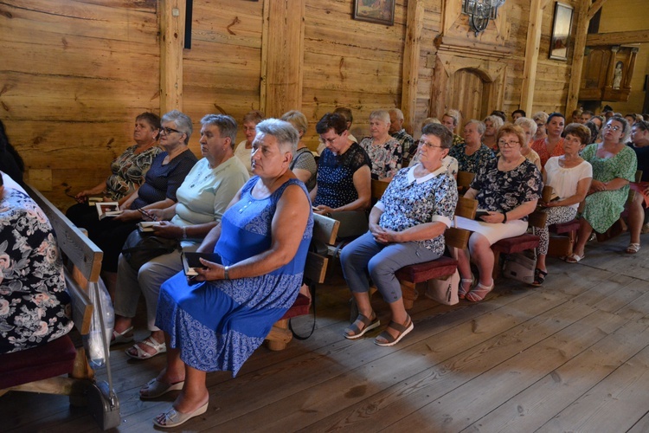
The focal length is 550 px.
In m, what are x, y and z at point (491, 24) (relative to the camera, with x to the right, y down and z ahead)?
(2.24, -2.58, 7.36)

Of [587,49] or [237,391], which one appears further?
[587,49]

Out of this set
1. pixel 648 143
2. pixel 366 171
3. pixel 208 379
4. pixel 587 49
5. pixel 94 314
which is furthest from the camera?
pixel 587 49

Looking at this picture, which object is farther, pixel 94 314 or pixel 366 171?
pixel 366 171

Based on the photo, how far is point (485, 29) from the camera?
7.26m

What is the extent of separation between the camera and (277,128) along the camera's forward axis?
2.38 m

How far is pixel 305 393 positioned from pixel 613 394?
4.86 ft

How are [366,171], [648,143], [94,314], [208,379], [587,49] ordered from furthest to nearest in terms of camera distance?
1. [587,49]
2. [648,143]
3. [366,171]
4. [208,379]
5. [94,314]

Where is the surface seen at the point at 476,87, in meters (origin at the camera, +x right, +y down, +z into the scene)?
(2.12, -1.81, 7.63)

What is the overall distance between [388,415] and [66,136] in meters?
3.25

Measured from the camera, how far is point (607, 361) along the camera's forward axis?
2.97 m

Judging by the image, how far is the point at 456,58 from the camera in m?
7.05

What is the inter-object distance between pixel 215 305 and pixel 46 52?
284cm

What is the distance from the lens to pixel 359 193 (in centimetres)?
380

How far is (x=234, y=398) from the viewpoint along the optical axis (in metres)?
2.46

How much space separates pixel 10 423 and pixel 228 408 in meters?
0.86

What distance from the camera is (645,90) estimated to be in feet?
37.0

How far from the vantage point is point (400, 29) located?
6402 mm

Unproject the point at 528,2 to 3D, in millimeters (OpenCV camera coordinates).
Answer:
(2927, -3076, 7852)

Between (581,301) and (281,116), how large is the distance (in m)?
2.81

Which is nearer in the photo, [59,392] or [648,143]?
[59,392]

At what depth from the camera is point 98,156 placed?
172 inches

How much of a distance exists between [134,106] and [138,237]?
1952 mm
